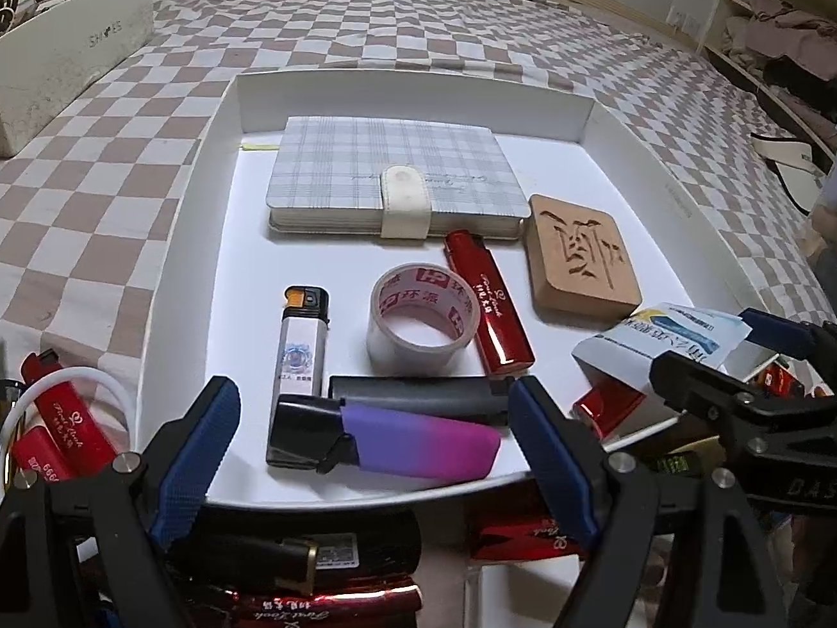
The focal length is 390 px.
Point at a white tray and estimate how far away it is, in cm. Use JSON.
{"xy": [215, 316], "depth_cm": 17.7}
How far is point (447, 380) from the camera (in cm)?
15.1
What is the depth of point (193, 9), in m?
0.494
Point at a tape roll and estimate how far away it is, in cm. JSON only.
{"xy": [429, 289], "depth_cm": 17.1}
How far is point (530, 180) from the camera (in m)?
0.271
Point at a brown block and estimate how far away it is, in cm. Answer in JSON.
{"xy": [582, 272], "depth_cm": 18.4}
